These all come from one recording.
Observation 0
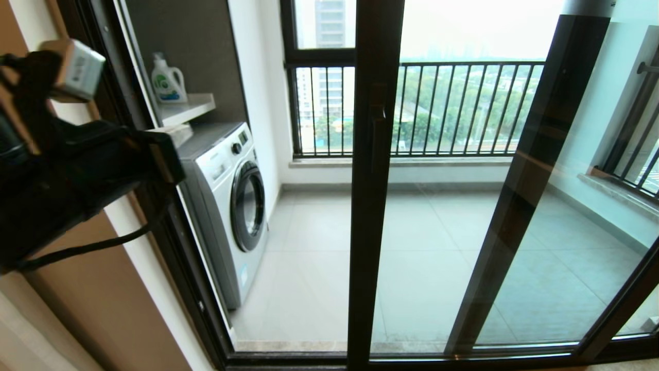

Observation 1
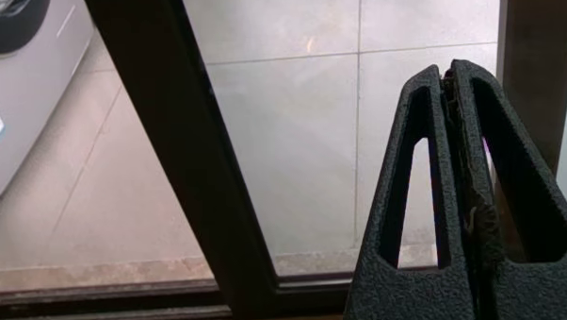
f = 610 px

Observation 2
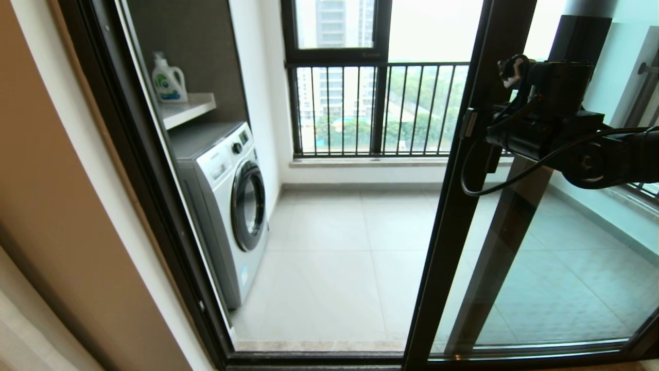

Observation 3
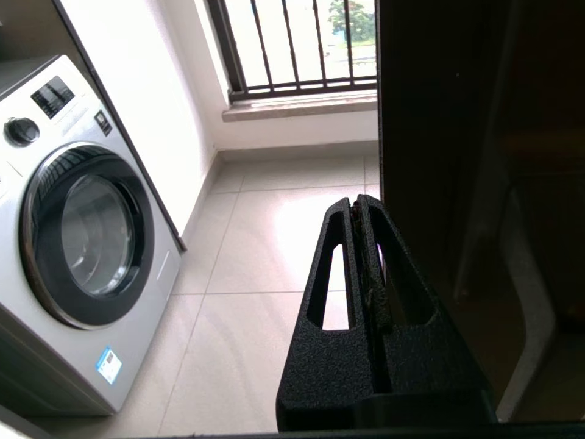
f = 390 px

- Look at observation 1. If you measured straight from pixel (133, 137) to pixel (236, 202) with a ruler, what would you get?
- roughly 67cm
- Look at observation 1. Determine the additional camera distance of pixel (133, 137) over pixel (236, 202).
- Looks like 60cm.
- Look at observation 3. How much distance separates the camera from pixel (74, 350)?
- Roughly 104cm.
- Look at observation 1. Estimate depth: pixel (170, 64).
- About 67cm.
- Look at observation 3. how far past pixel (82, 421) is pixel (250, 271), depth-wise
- Estimated 29cm.
